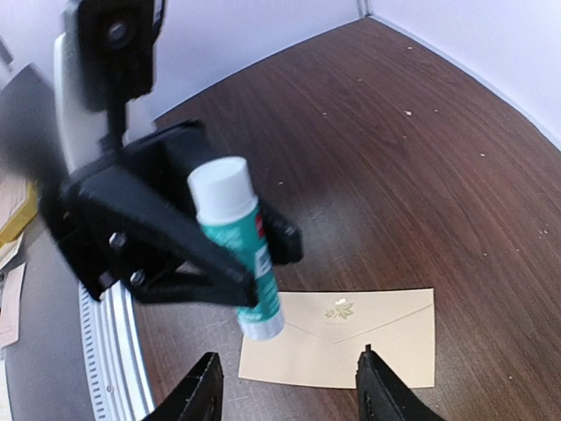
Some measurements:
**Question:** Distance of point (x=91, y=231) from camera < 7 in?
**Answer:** Yes.

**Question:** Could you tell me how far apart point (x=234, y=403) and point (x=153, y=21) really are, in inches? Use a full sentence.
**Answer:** The segment joining point (x=234, y=403) and point (x=153, y=21) has a length of 14.2 in.

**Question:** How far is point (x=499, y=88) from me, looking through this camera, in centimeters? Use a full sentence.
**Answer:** From where the picture was taken, point (x=499, y=88) is about 41.4 cm away.

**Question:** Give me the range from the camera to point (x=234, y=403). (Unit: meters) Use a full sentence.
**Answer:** Looking through the camera, point (x=234, y=403) is about 0.293 m away.

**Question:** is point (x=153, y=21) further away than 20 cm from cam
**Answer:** No.

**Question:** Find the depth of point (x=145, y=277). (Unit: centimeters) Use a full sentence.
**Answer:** Point (x=145, y=277) has a depth from the camera of 11.6 cm.

